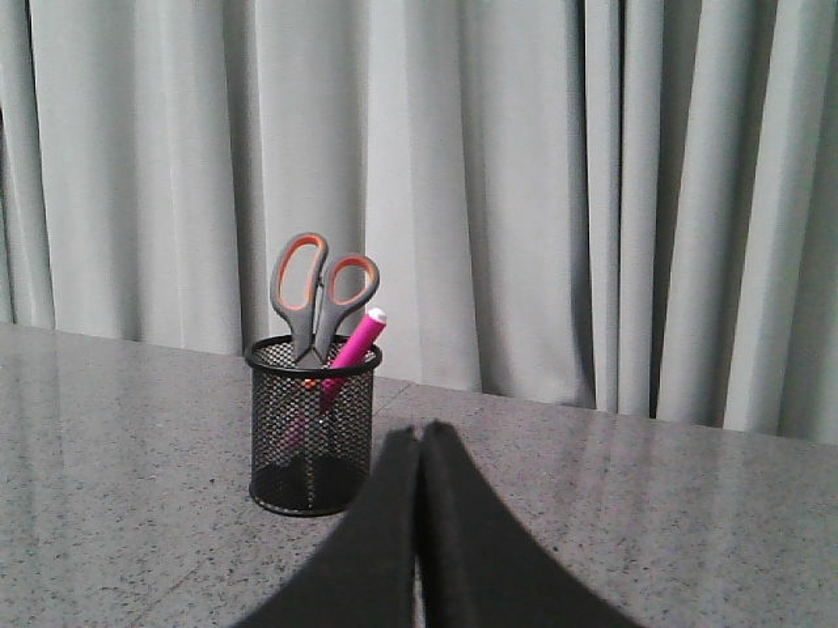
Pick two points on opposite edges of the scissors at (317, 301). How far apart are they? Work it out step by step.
Physical span: about 6.2 cm
Endpoints: (274, 271), (343, 319)
Apparent span = sqrt((343 - 274)^2 + (319 - 271)^2) = 84 px
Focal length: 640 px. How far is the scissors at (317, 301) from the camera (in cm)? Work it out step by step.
Depth = focal length * physical span / apparent span = 640 * 6.2 / 84 = 47.2 cm
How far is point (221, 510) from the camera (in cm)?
40.6
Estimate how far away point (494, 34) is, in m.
0.633
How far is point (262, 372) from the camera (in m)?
0.413
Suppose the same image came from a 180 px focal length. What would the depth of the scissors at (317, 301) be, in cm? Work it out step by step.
Depth = focal length * physical span / apparent span = 180 * 6.2 / 84 = 13.3 cm
